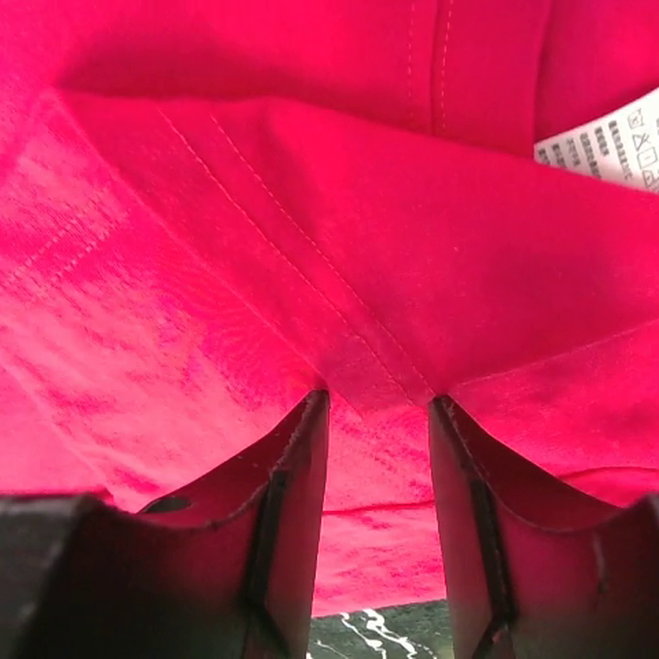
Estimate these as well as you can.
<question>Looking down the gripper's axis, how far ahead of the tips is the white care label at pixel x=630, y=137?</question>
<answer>1.6 cm.</answer>
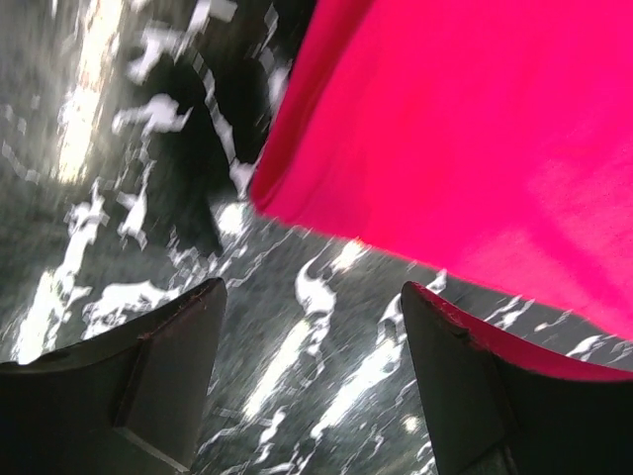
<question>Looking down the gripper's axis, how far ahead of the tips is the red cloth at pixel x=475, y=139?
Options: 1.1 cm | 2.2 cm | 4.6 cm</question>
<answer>4.6 cm</answer>
